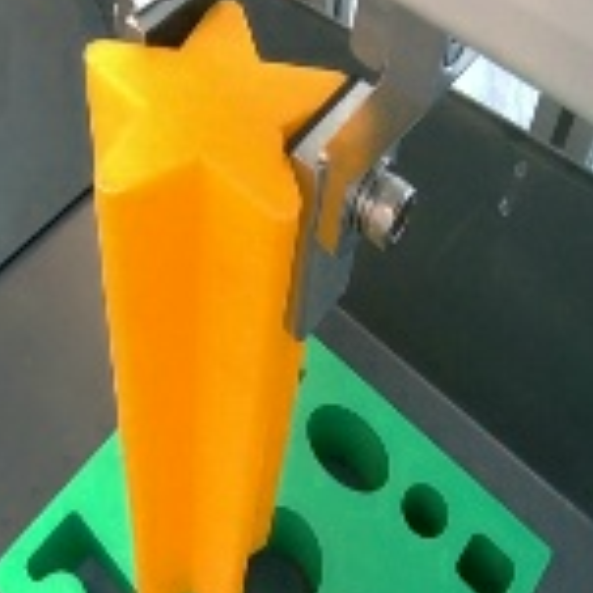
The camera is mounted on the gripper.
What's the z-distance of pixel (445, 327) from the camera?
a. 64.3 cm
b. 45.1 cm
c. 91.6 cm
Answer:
b
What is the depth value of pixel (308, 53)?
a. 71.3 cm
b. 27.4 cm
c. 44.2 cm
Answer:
c
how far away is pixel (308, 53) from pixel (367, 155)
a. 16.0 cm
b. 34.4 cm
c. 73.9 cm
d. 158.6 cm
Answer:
b
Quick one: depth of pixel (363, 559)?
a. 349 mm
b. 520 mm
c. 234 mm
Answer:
a
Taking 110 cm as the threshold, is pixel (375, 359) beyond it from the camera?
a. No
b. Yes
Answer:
a
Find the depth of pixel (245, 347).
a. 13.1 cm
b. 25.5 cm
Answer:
a
